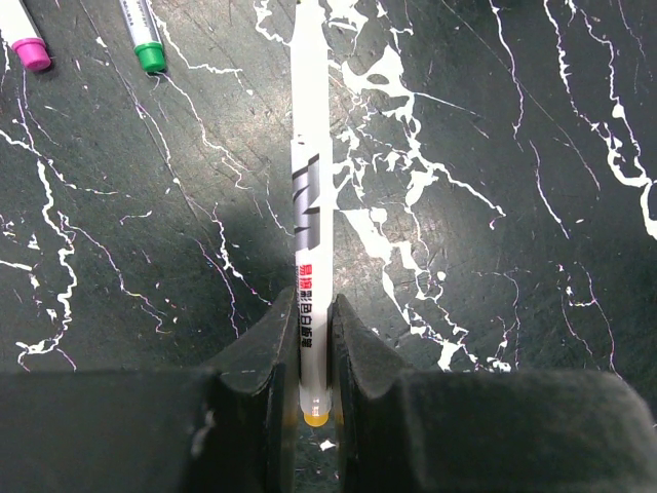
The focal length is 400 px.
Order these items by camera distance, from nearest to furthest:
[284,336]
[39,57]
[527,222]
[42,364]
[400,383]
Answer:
[400,383], [284,336], [39,57], [42,364], [527,222]

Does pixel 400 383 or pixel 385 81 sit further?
pixel 385 81

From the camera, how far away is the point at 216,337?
0.177m

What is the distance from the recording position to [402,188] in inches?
7.24

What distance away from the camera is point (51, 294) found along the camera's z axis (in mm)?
162

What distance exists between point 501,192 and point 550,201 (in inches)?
1.11

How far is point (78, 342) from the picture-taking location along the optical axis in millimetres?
167

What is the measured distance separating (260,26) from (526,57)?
12.3 centimetres

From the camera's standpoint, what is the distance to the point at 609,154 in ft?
0.661

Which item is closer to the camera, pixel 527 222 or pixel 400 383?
pixel 400 383

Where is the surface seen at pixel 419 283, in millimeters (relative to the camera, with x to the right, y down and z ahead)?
(46, 17, 191)

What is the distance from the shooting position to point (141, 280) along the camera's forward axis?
0.168m

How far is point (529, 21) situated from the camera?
0.185 metres

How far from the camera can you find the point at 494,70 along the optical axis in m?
0.185

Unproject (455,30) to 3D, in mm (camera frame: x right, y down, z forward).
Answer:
(60, -98, 179)

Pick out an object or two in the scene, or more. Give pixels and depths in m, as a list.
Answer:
- white pen [308,154]: 0.092 m

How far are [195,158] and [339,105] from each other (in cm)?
6.5

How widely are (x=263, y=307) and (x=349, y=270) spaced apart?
42mm
